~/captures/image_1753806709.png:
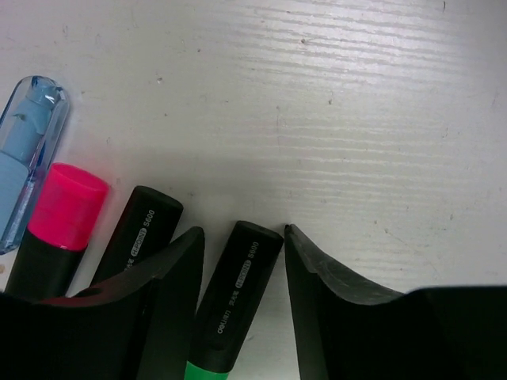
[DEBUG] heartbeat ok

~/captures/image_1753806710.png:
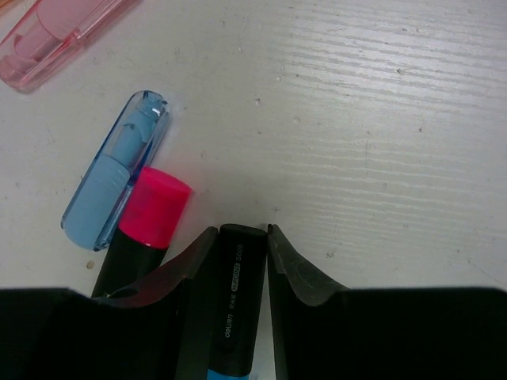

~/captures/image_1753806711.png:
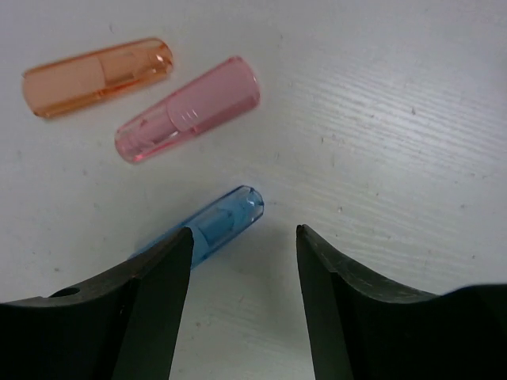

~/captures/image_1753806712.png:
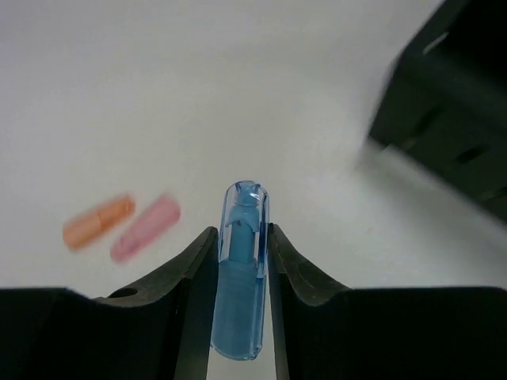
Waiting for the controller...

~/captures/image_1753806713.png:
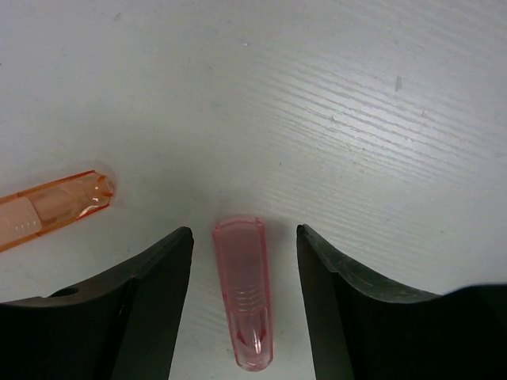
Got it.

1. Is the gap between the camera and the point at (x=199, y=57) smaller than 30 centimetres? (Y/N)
Y
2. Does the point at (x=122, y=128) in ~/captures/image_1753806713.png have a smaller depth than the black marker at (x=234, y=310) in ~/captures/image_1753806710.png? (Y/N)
N
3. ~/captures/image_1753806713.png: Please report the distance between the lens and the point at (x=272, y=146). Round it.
around 16 centimetres
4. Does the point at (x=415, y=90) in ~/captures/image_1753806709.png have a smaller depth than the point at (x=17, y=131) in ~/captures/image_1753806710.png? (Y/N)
Y
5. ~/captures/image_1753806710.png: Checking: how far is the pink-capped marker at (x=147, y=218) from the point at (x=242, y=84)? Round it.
around 8 centimetres
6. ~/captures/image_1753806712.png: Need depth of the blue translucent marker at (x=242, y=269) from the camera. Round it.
around 14 centimetres
